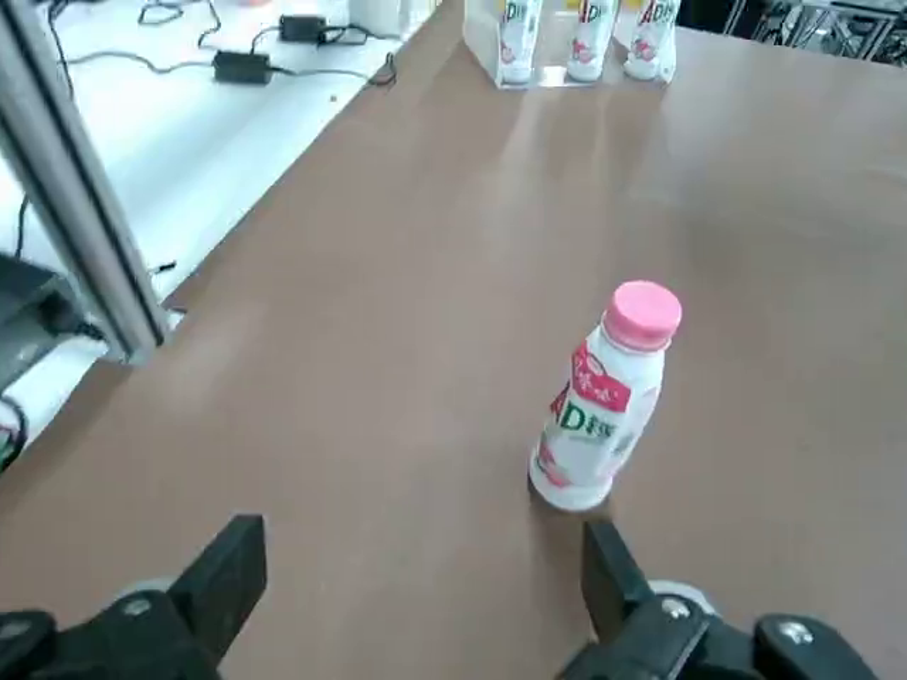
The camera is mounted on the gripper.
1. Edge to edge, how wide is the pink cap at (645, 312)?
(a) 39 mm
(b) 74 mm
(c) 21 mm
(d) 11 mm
a
